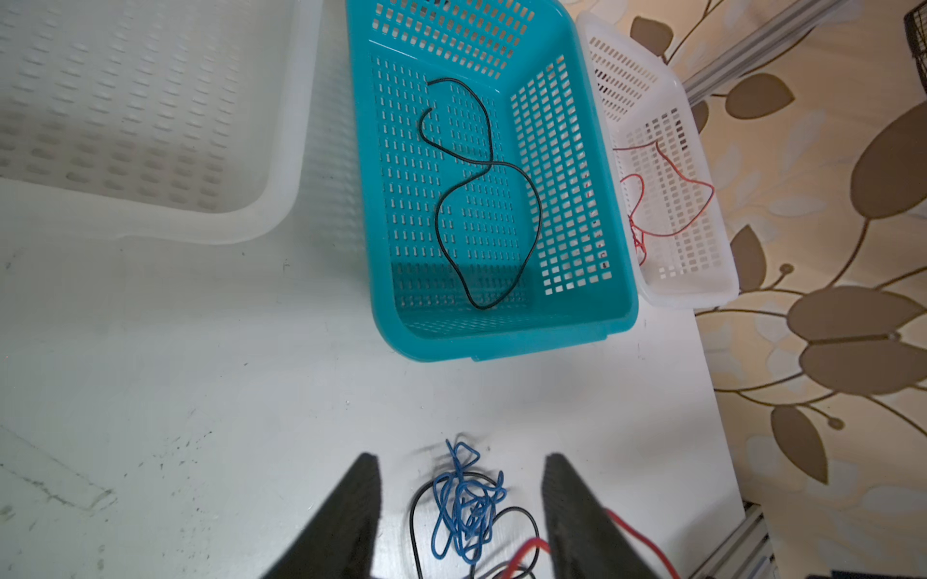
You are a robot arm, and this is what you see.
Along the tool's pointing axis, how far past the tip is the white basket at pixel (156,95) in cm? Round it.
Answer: 20
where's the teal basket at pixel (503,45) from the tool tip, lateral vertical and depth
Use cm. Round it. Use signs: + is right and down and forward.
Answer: (5, -16, 40)
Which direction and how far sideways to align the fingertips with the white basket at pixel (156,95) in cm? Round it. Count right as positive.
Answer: -22
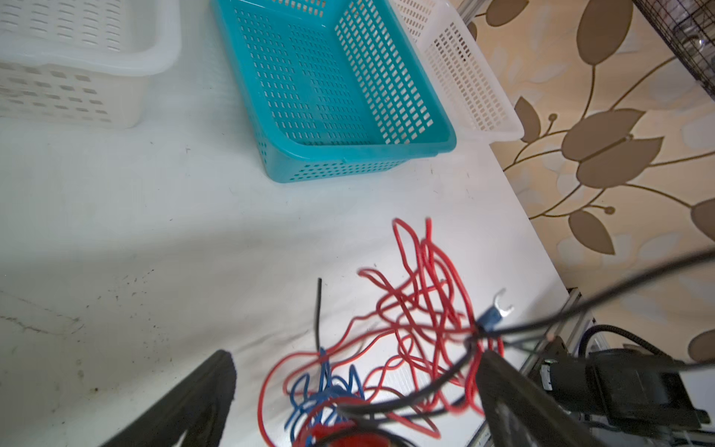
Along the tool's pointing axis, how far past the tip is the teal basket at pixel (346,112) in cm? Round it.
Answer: 36
